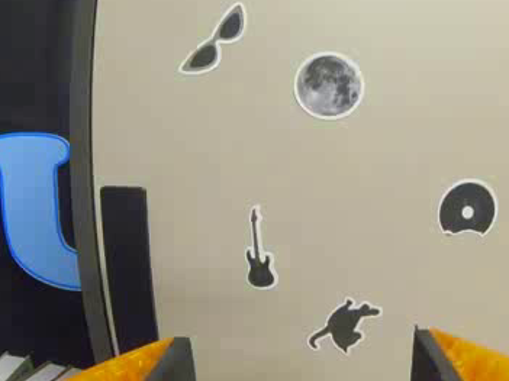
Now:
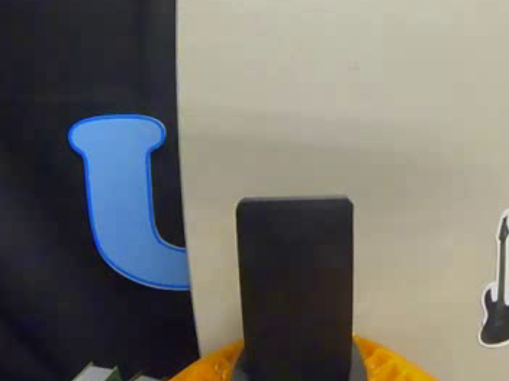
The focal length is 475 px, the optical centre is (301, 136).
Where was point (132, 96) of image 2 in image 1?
[42, 116]
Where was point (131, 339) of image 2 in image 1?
[37, 332]
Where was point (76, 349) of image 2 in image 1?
out of view
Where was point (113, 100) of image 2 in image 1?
[26, 119]
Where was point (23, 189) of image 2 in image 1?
out of view
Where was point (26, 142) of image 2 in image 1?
out of view
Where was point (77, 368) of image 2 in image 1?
out of view
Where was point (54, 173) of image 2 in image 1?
out of view
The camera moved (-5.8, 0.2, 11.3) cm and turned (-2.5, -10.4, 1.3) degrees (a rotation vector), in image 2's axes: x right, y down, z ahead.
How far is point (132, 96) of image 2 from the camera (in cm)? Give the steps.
Same point in image 1: (42, 116)
Lens distortion: too large to triangulate
Estimated depth ≈ 66.5 cm
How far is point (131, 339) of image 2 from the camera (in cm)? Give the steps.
Same point in image 1: (37, 332)
Lens distortion: too large to triangulate
Estimated depth ≈ 67.1 cm
